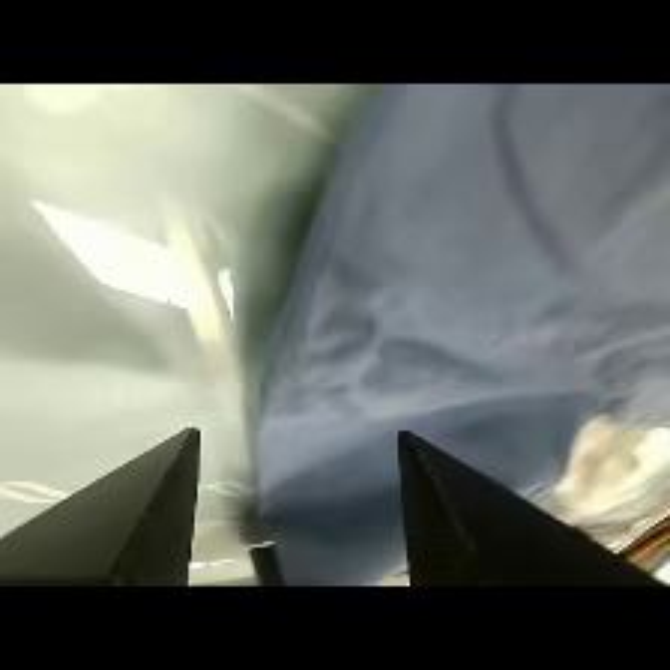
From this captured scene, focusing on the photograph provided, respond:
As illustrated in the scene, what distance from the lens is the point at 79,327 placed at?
0.591ft

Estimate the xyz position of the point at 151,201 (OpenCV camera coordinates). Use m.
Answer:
(-0.036, -0.032, 0.160)

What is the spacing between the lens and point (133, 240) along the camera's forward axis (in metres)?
0.167

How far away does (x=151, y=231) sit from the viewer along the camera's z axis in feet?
0.547

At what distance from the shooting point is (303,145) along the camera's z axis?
16.5cm

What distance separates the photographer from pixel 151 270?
17.6cm

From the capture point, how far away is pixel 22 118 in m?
0.134

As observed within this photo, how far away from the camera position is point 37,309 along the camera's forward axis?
0.171m

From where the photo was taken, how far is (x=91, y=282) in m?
0.171

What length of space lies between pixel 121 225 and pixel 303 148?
45 millimetres

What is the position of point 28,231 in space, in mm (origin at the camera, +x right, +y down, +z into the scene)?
(-61, -25, 154)

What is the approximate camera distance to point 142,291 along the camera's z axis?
18.0 cm

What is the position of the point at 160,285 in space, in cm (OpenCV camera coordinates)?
(-3.8, -1.5, 18.1)
